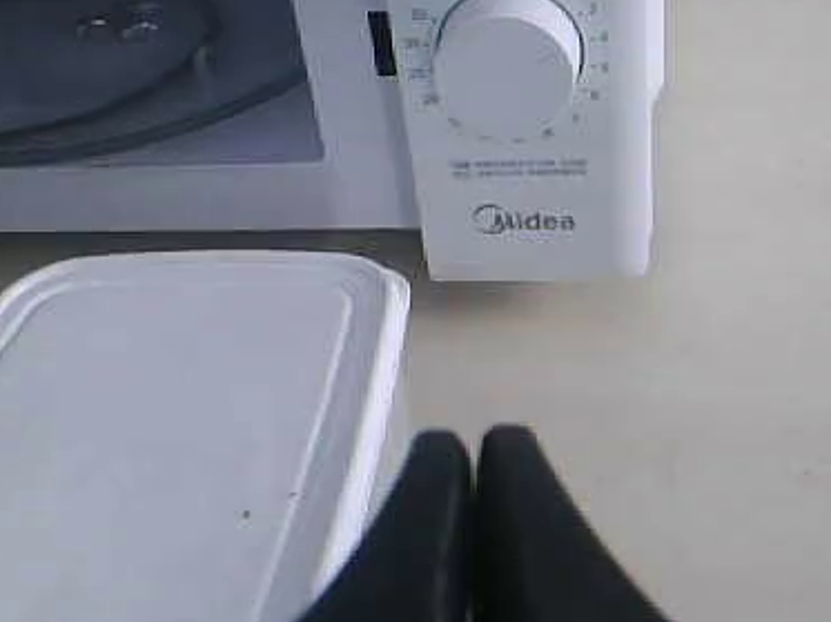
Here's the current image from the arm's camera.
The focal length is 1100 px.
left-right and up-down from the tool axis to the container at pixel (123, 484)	left by 8.8 centimeters, down by 8.9 centimeters
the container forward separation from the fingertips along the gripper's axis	13.6 centimeters
